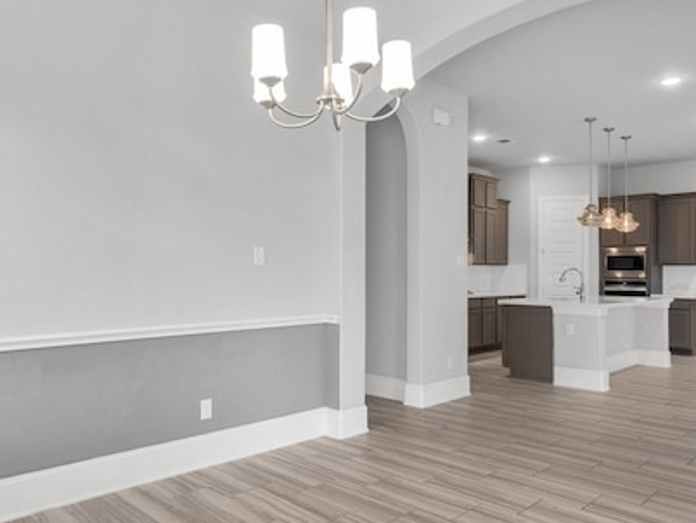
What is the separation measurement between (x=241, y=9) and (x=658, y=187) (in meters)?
8.33

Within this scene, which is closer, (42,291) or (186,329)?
(42,291)

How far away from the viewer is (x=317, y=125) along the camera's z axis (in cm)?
443

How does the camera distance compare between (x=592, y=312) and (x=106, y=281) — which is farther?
(x=592, y=312)

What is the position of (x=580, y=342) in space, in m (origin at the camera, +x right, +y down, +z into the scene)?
(2.53, 0.89, 6.55)

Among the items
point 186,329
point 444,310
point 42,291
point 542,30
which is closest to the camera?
point 42,291

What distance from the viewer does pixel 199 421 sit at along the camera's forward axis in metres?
3.70

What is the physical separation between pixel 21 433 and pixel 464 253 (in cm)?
431

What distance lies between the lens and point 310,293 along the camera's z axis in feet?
14.4

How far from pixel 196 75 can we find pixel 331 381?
7.86 feet

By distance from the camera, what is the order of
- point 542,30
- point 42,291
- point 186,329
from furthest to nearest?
point 542,30 > point 186,329 > point 42,291

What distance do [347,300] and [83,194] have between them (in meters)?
2.07

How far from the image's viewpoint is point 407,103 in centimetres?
534

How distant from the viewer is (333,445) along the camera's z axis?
422 cm

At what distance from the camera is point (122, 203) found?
10.9 feet

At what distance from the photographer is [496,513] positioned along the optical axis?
306 cm

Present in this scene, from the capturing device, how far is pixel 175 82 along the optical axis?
11.8 feet

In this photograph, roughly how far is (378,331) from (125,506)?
3.26 meters

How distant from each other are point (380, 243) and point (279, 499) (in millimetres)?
3168

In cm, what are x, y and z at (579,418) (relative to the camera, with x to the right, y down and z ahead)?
(198, 136, 515)

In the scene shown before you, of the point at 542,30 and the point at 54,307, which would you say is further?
the point at 542,30

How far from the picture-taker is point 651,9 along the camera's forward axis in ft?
14.4

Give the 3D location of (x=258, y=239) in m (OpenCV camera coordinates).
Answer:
(-0.62, -0.15, 4.03)
